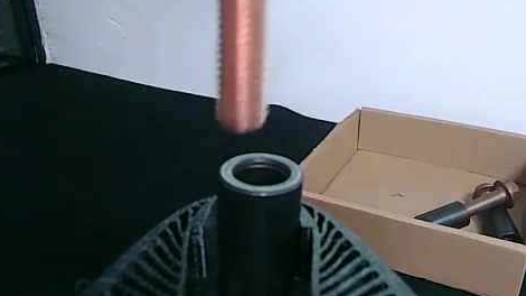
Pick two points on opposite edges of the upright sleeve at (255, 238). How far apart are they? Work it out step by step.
Real size ≈ 1.9 cm
Edges: (218, 238), (299, 238)
Size in the image = 299 − 218 = 81 px
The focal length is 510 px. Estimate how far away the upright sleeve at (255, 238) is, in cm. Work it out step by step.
Depth = focal length × real size / size in the image = 510 × 1.9 / 81 = 12.0 cm
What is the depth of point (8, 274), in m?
0.336
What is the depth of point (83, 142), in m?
0.518
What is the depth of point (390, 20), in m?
0.468
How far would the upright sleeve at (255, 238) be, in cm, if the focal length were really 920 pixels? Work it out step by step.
Depth = focal length × real size / size in the image = 920 × 1.9 / 81 = 21.6 cm
